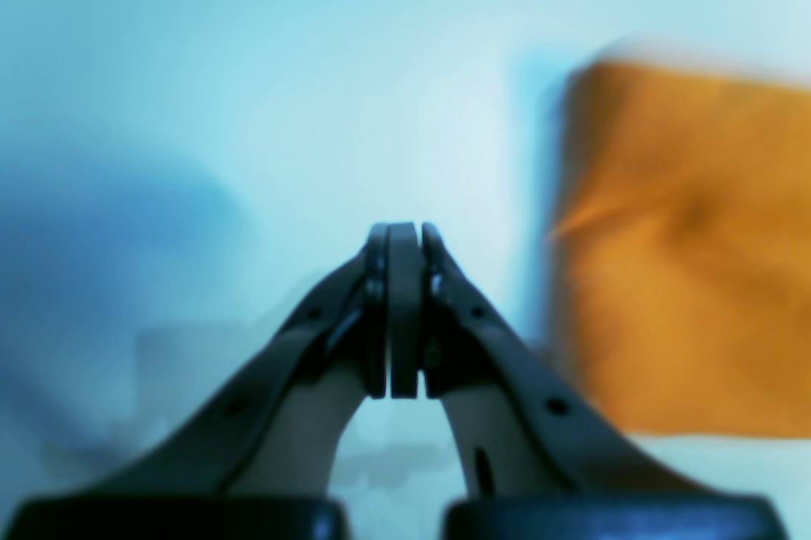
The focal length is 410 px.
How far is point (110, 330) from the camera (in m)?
0.177
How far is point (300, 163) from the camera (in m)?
0.175
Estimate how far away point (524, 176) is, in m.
0.176
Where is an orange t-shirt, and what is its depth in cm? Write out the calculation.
Position in the image: (708, 256)
Opposite edges: (711, 434), (714, 75)
Apparent span = √((714 − 711)² + (434 − 75)²) = 359 px
True span ≈ 15.7 cm
Distance from the camera = focal length × true span ÷ apparent span = 410 × 15.7 ÷ 359 = 17.9 cm
